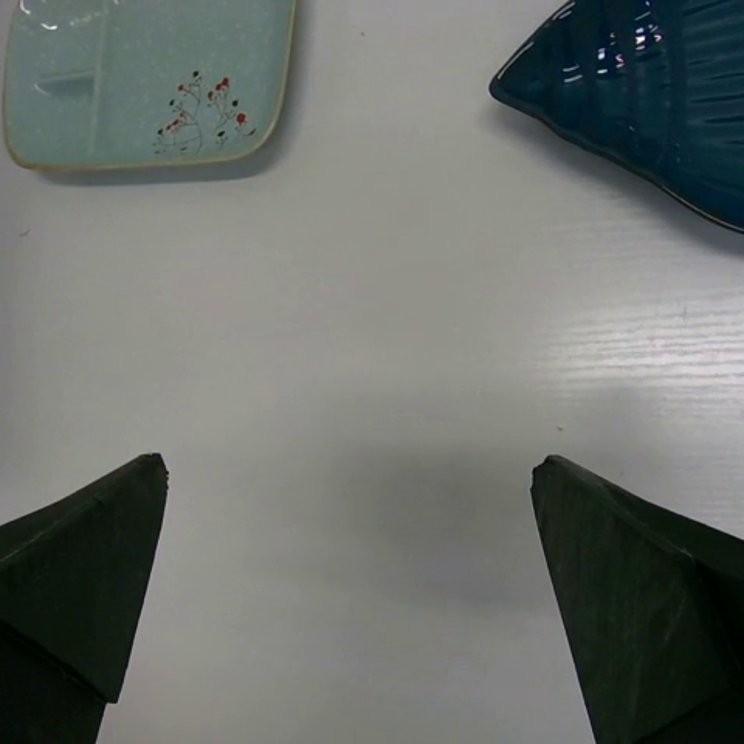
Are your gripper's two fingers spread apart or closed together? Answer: They are spread apart, with a wide gap between them.
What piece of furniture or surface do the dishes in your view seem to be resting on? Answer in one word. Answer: Table
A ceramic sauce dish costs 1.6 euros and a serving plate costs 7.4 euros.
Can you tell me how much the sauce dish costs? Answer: 1.6 euros
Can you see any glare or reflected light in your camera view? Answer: Yes, on the right side
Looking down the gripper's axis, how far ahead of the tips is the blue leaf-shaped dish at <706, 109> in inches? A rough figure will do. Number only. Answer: 7
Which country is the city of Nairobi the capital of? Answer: Nairobi is the capital of Kenya.
